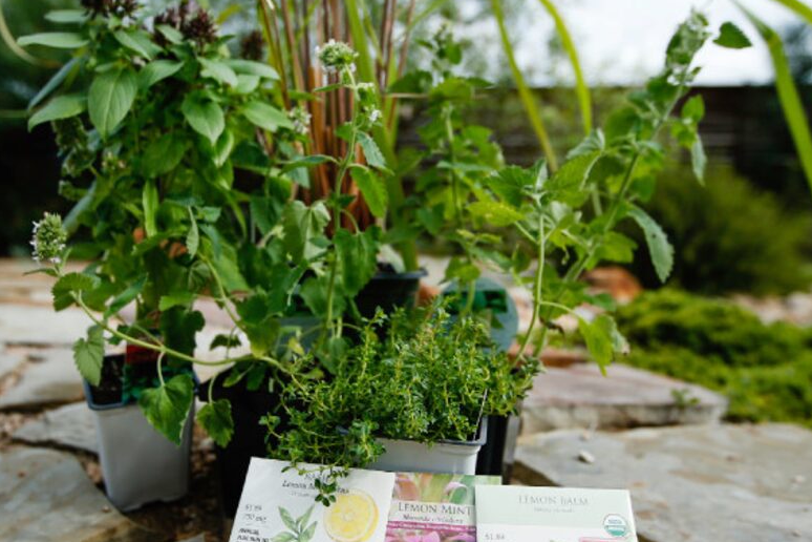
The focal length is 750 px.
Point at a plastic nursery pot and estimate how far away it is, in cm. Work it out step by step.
Location: (135, 444)
Endpoints: (103, 359), (162, 501)
Apparent span = √((162 − 103)² + (501 − 359)²) = 154 px
Physical span ≈ 10.3 cm
Distance from the camera = focal length × physical span / apparent span = 750 × 10.3 / 154 = 50.2 cm
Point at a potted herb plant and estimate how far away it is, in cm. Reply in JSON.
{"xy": [147, 211], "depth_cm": 42.8}
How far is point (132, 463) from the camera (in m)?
0.506
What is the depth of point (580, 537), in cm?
38.8
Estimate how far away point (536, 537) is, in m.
0.389
